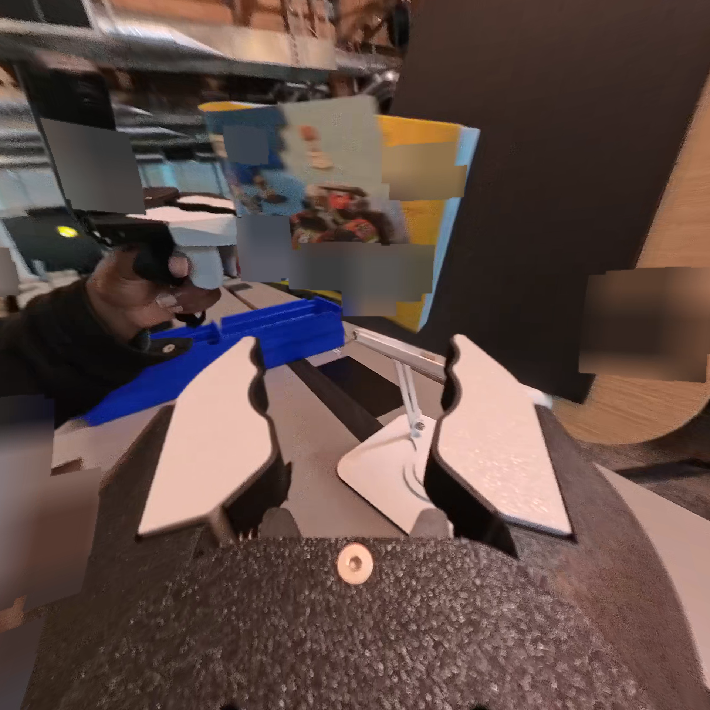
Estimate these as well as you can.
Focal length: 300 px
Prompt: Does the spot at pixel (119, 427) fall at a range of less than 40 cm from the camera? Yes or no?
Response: No.

